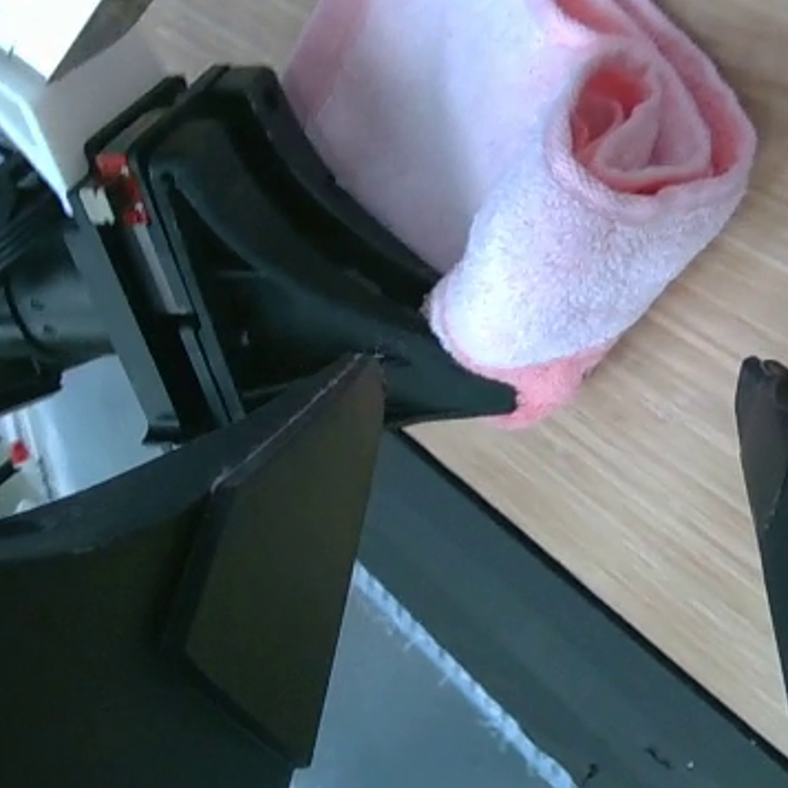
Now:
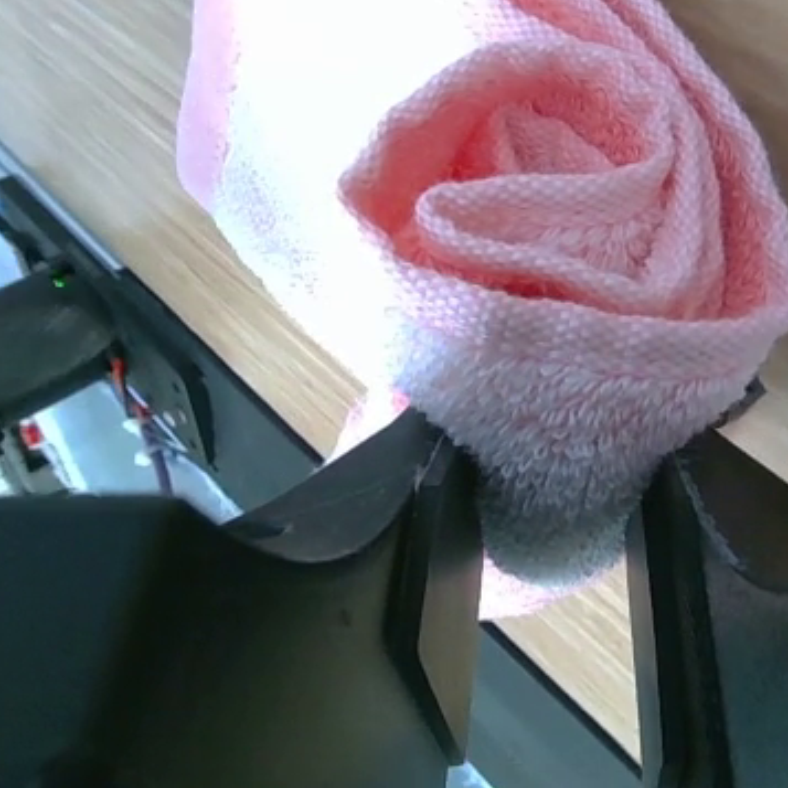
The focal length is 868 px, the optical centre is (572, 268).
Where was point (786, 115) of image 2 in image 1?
[702, 43]
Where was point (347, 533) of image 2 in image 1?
on the gripper
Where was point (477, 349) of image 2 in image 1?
moved
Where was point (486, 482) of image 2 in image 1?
on the gripper
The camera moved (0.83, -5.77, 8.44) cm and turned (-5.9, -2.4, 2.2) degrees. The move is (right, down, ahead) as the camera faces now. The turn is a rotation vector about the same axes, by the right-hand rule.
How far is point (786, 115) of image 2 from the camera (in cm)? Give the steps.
In image 1: (702, 43)
Lens distortion: small
Without the rotation = (702, 43) rotated by (5.9, 2.4, -2.2) degrees = (734, -63)
Parallax in y = -63 - 115 = -178 px
Pixels from centre = -63 - 268 = -331 px
Depth = (focal length * move down - pixels from centre * move ahead) / parallax = (868 * (-5.77) - (-331) * 8.44) / (-178) = (-5008.36 - (-2793.64)) / (-178) = -2214.72 / (-178) = 12.4 cm
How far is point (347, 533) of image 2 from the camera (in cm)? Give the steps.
In image 1: it moves with the camera, so can't triangulate
Depth by eye: about 7.3 cm
